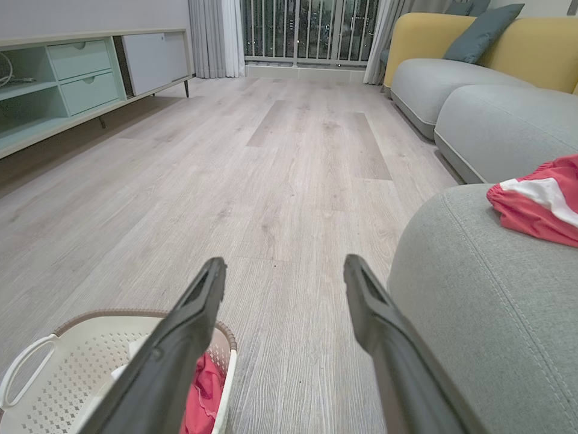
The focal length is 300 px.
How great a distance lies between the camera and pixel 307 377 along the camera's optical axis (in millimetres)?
579

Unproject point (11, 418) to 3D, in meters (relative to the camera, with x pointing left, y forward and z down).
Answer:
(0.367, 0.373, 0.267)

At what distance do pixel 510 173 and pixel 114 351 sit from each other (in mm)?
1142

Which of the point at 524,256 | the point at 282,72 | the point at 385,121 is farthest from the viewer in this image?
the point at 282,72

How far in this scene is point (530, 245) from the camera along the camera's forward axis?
0.34 meters

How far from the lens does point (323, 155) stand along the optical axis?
5.232ft

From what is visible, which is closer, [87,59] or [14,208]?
[14,208]

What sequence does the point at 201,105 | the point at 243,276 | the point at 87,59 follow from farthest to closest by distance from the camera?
the point at 201,105 > the point at 87,59 > the point at 243,276

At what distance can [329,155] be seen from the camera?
1.61 m

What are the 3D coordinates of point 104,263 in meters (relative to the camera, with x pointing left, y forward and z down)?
(0.522, 0.839, 0.132)

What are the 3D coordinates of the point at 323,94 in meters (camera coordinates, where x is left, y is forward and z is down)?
(-0.342, 3.038, -1.224)

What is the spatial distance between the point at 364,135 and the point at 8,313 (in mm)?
1836

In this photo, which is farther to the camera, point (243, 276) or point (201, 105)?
point (201, 105)

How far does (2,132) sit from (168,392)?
1690 millimetres

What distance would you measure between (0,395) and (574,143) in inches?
48.44

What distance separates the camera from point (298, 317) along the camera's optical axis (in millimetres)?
698

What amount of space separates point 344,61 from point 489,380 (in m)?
4.38

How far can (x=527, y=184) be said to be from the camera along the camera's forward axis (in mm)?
361

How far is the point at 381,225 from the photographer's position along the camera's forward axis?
104.1cm

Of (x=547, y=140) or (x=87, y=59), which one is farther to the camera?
(x=87, y=59)

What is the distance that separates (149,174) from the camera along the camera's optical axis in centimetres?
134.4

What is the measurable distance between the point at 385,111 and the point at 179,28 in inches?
68.51

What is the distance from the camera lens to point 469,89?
1398mm
